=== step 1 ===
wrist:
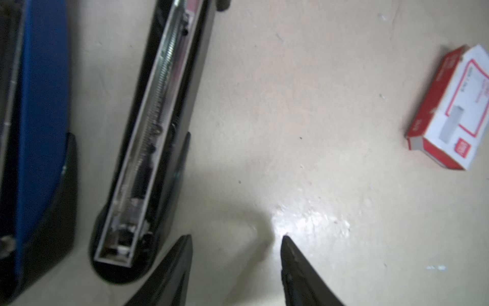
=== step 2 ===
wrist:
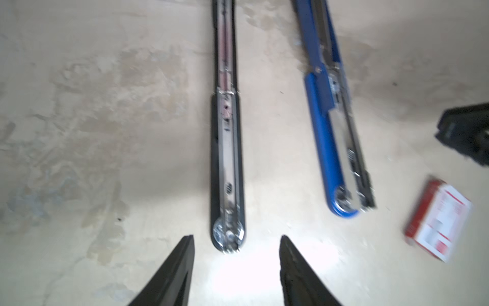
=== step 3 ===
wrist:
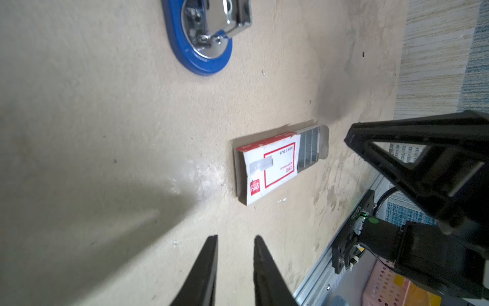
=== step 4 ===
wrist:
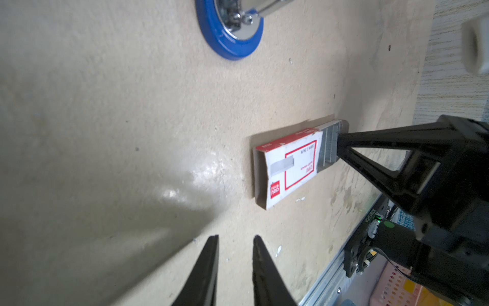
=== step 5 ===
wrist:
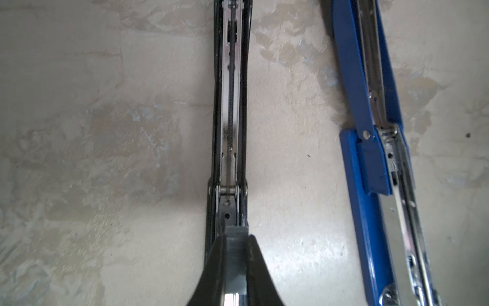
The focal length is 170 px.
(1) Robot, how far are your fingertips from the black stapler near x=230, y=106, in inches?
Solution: 3.6
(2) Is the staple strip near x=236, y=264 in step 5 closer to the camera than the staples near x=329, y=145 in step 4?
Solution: Yes
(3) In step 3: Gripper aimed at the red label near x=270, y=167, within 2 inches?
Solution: Yes
